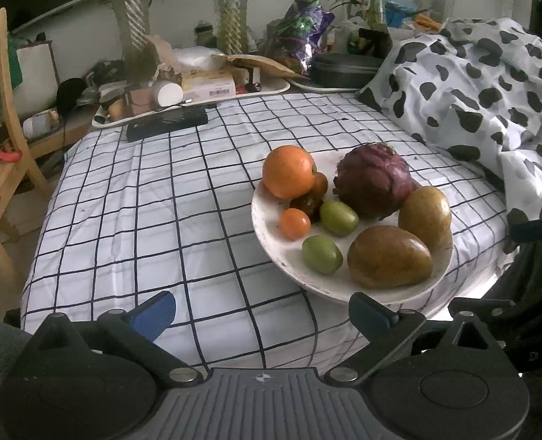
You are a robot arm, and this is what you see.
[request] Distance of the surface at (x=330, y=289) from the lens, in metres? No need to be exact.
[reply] 0.21 metres
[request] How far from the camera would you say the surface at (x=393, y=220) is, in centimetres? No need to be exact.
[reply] 27 centimetres
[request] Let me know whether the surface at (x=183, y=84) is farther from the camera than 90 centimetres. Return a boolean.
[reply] False
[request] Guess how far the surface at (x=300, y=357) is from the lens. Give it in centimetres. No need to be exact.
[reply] 21 centimetres
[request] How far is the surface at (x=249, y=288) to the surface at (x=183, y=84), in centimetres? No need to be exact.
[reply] 47 centimetres
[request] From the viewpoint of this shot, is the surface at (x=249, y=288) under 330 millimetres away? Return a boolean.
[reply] True
